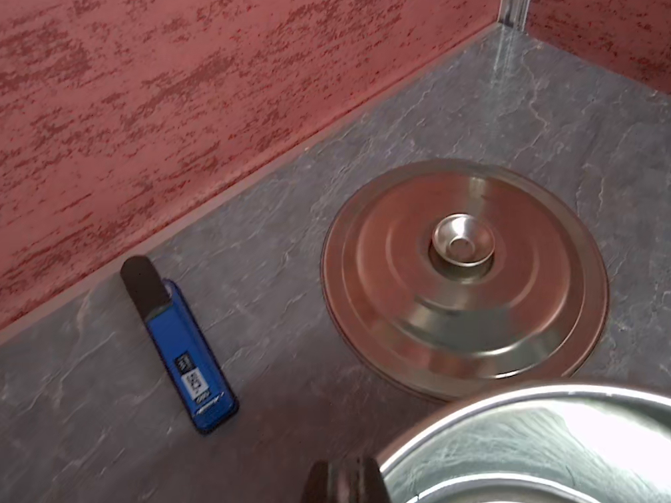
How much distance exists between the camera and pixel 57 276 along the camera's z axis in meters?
0.47

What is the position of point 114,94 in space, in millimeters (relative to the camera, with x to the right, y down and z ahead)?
(-200, -134, 404)

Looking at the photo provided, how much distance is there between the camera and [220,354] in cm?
40.7

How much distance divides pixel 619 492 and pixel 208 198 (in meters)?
0.45

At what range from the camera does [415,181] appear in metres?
0.49

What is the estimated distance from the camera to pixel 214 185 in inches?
20.94

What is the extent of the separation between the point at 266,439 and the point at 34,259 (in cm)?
28.8

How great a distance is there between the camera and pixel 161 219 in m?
0.51

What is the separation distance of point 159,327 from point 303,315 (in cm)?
12.4

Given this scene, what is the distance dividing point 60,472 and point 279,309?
8.06 inches

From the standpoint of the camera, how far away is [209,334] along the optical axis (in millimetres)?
419

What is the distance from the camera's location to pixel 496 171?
497mm

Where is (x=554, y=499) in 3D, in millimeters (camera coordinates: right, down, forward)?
(147, 154, 305)

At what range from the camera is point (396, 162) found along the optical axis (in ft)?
1.72

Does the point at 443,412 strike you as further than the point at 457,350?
No

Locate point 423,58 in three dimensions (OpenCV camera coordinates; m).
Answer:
(0.130, -0.266, 0.642)

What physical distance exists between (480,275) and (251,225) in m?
0.24

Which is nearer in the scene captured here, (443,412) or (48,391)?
(443,412)

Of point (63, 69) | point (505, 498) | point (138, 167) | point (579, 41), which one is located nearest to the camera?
point (505, 498)

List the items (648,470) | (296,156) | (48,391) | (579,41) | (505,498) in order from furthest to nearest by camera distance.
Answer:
(579,41)
(296,156)
(48,391)
(505,498)
(648,470)

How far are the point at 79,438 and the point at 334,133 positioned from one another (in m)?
0.40

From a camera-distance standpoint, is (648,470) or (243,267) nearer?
(648,470)

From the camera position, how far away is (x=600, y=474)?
9.83 inches
